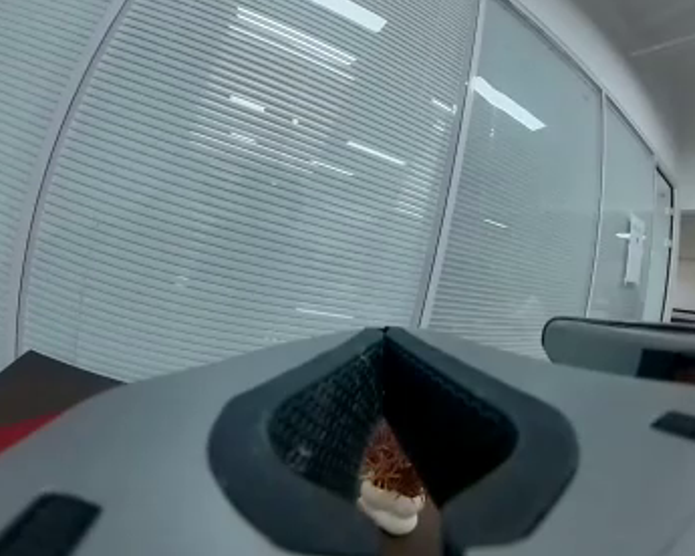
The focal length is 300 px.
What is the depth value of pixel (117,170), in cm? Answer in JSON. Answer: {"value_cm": 57.9}
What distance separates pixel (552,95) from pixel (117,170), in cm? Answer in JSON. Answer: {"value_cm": 158.4}
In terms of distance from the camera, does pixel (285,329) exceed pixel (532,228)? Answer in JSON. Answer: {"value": false}
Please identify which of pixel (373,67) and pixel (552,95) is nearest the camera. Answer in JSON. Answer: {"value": "pixel (373,67)"}
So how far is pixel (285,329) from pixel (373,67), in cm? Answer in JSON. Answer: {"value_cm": 75.5}
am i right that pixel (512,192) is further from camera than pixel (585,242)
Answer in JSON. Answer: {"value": false}
